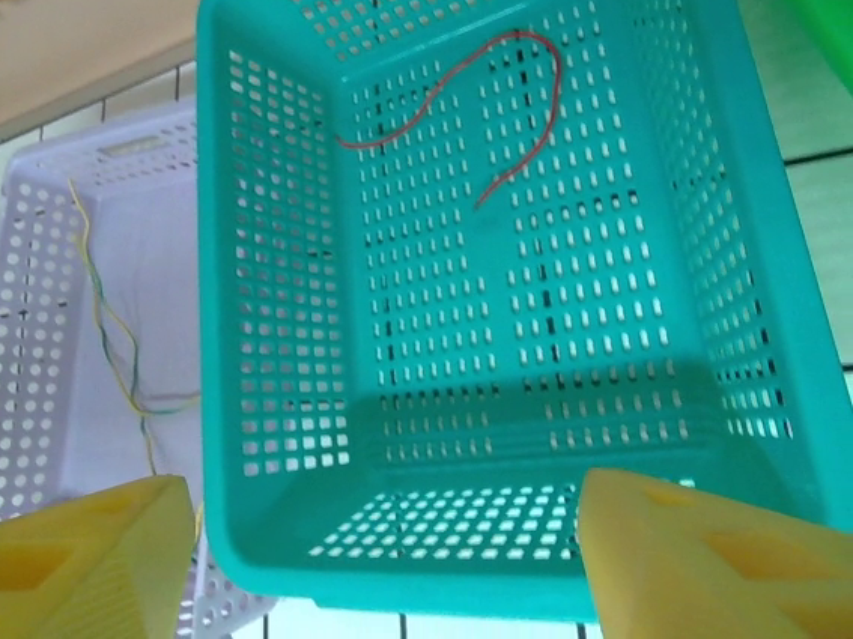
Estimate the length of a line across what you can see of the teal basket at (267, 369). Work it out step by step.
Actual size: about 26.6 cm
Edges: (199, 269), (813, 269)
Apparent size = 813 - 199 = 614 px
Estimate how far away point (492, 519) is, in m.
0.271
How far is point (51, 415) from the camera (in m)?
0.494
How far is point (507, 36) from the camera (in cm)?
36.3
